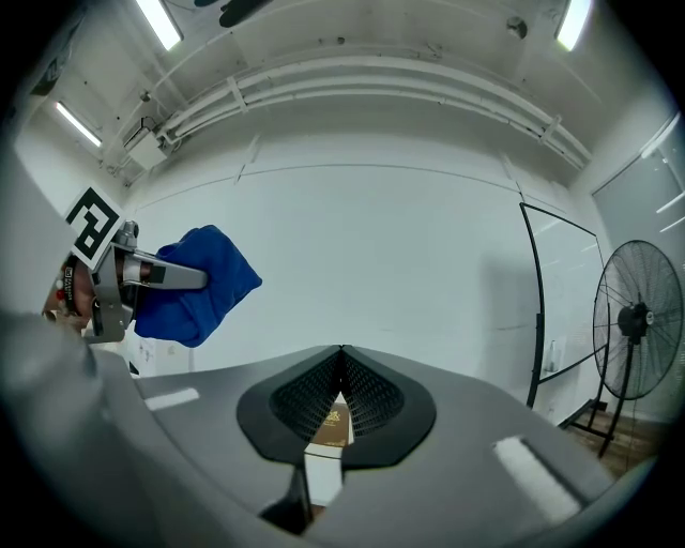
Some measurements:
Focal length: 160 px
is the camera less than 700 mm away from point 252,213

Nope

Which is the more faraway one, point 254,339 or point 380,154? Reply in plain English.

Between point 254,339 and point 380,154, the object deeper in the scene is point 380,154.

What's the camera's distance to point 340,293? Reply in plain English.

The camera is separated from point 340,293 by 851 mm.

